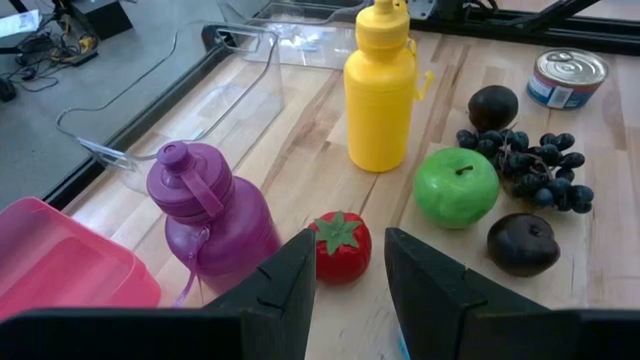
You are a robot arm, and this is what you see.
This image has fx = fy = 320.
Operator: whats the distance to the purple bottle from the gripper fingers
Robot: 4 in
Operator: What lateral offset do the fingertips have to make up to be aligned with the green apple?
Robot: Right by 4 in
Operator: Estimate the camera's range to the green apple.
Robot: 12 in
